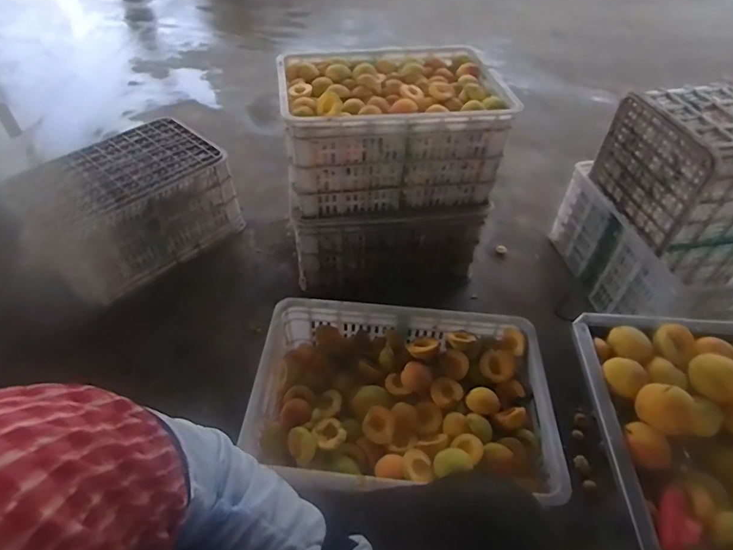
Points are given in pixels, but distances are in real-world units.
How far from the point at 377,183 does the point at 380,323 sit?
0.35 metres

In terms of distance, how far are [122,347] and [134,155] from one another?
0.58m

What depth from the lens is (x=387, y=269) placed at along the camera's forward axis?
1321 mm

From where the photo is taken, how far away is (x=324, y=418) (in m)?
0.83

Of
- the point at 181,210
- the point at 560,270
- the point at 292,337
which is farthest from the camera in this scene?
the point at 560,270

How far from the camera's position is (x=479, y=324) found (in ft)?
3.22

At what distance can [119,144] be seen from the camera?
1.37 m

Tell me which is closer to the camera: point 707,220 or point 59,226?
point 707,220

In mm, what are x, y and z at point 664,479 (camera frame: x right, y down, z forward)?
(373, 255, 553)

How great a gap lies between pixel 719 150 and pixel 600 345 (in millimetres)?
587

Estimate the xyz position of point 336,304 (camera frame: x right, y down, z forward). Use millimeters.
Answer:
(-63, 62, 945)

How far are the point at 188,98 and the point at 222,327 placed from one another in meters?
1.54

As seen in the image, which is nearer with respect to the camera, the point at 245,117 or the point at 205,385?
the point at 205,385

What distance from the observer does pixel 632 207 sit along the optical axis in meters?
1.18

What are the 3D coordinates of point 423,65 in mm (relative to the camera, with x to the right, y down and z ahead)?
(154, -561, 1190)

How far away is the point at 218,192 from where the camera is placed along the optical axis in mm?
1393

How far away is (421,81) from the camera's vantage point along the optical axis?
3.678 feet

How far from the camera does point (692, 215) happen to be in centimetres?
102.4

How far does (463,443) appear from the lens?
2.543 ft

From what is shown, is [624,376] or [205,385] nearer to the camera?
[624,376]

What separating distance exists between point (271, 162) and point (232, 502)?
5.717 ft

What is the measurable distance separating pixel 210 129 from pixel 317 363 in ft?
5.07

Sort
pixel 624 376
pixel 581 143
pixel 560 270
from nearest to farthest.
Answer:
pixel 624 376 → pixel 560 270 → pixel 581 143
